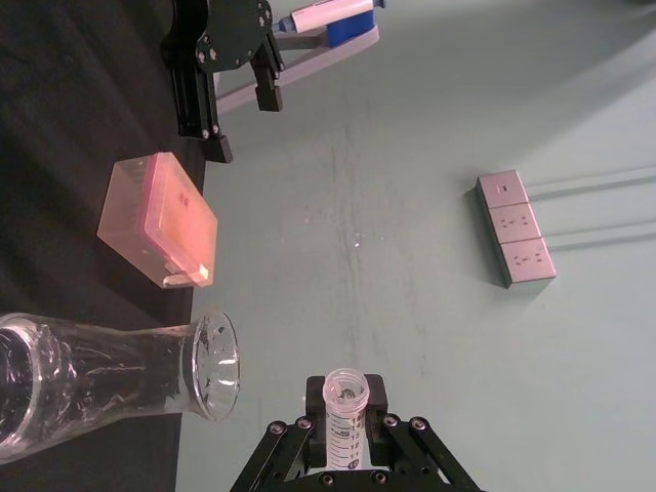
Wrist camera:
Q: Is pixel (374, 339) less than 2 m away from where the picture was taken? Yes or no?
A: Yes
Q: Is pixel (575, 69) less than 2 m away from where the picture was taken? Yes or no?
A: Yes
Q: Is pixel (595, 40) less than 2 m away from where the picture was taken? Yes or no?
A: Yes
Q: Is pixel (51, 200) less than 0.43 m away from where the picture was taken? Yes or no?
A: Yes
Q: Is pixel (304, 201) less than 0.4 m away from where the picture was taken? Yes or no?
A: No
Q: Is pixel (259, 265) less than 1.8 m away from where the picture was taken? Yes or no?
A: Yes
